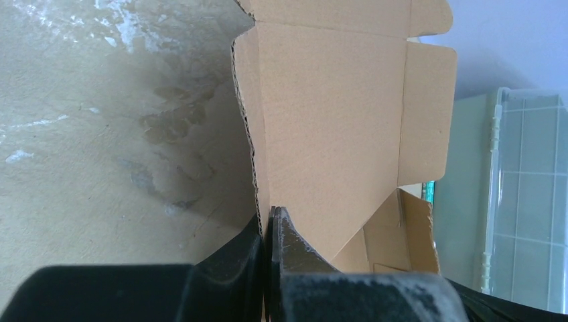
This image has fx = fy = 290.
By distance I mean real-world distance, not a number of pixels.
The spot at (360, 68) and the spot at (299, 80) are 8.2 cm apart.
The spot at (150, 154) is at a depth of 23.1 cm.
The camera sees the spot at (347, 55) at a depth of 21.6 cm.
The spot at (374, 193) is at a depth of 30.0 cm.
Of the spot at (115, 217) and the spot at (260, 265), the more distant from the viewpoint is the spot at (115, 217).
